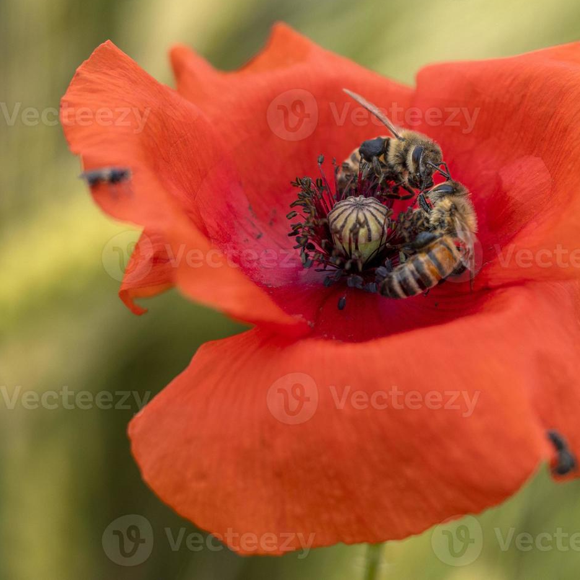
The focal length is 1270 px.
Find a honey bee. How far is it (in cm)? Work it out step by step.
Location: (435, 242)
Edge pixels: (400, 298), (467, 189)
Apparent size = sqrt((467 - 400)**2 + (298 - 189)**2) = 128 px
Physical size ~ 1.4 cm
Depth = focal length * physical size / apparent size = 1270 * 1.4 / 128 = 13.9 cm
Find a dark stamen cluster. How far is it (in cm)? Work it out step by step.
Location: (333, 243)
Edge pixels: (296, 199), (403, 258)
Apparent size = sqrt((403 - 296)**2 + (258 - 199)**2) = 122 px
Physical size ~ 1.6 cm
Depth = focal length * physical size / apparent size = 1270 * 1.6 / 122 = 16.7 cm
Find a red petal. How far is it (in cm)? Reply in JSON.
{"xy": [362, 445], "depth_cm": 12.5}
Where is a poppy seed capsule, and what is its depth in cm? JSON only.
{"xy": [358, 226], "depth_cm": 15.8}
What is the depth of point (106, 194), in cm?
13.0
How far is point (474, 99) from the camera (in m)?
0.17
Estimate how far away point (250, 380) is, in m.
0.13
